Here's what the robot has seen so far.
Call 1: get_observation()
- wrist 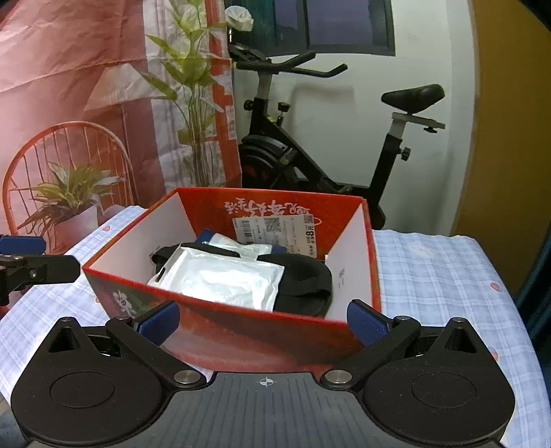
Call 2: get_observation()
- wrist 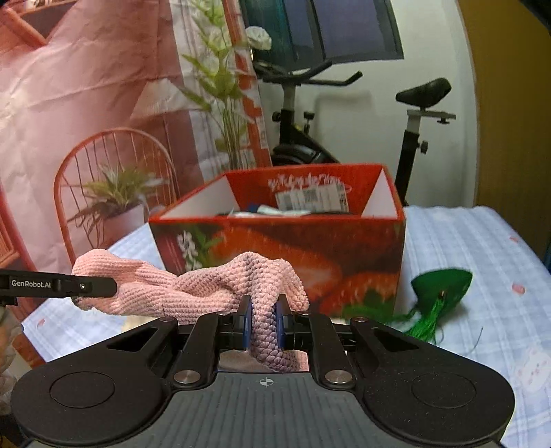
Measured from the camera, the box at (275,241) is 26.1 cm away.
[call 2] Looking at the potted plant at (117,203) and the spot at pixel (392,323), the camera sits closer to the spot at pixel (392,323).
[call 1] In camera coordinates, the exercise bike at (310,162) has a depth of 104.3 cm.
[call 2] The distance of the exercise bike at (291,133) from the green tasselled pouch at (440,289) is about 109.9 cm.
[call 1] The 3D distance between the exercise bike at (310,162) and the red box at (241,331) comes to 96.1 cm.
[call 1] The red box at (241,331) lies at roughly 20.0 cm from the camera.
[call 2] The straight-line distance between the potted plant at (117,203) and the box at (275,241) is 61.5 cm.
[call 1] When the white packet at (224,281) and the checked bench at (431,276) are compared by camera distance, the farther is the checked bench.
